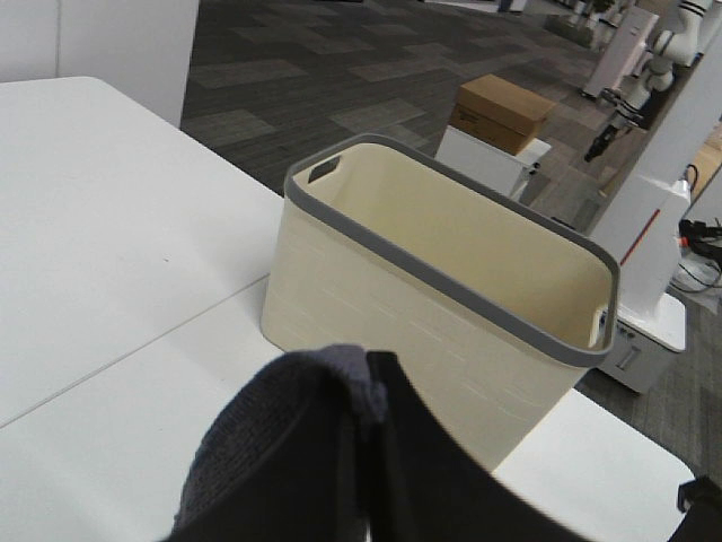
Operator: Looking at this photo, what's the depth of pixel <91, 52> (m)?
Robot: Approx. 1.12 metres
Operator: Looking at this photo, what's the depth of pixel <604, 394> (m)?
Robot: Approx. 2.07 metres
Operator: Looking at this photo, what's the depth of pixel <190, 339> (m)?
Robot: Approx. 0.63 metres
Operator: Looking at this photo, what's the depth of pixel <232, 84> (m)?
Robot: Approx. 3.14 metres
